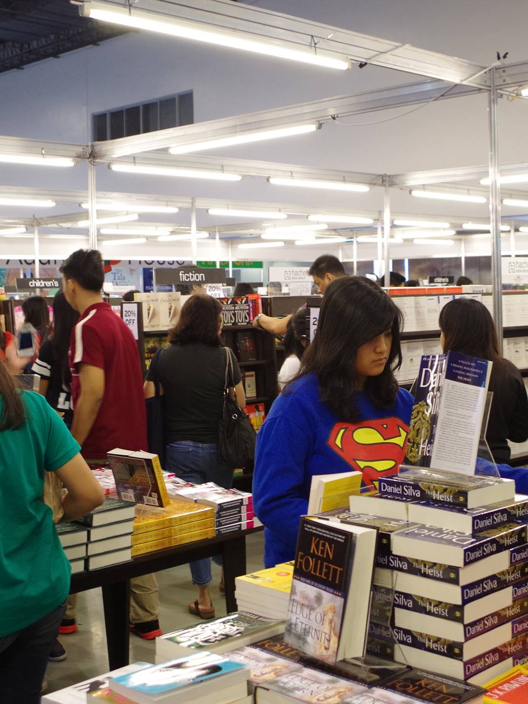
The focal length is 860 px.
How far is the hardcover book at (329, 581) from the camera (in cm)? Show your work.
Opposite edges: (341, 522), (322, 660)
True size ~ 27.4 cm
Size in the image = sqrt((341 - 322)**2 + (660 - 522)**2) = 139 px
Depth = focal length * true size / size in the image = 860 * 27.4 / 139 = 169.5 cm
